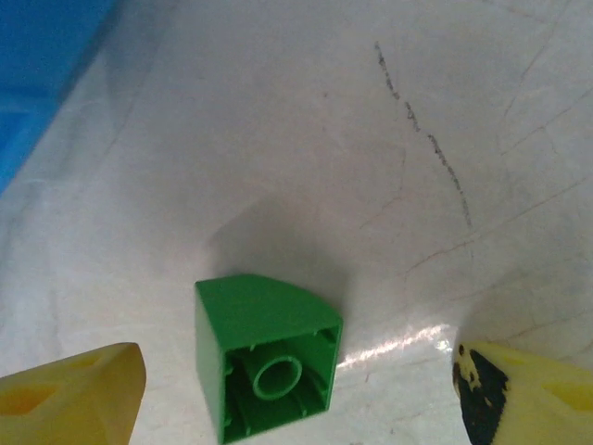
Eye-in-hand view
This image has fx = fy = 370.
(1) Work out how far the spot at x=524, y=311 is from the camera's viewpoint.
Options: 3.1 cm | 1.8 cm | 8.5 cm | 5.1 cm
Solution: 8.5 cm
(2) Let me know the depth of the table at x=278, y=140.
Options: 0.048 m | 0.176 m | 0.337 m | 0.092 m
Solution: 0.092 m
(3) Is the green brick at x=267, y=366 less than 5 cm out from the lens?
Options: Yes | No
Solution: No
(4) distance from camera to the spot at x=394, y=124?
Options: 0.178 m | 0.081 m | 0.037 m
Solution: 0.081 m
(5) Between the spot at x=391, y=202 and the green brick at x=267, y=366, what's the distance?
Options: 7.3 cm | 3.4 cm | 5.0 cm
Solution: 5.0 cm
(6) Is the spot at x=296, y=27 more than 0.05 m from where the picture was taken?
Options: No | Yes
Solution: Yes
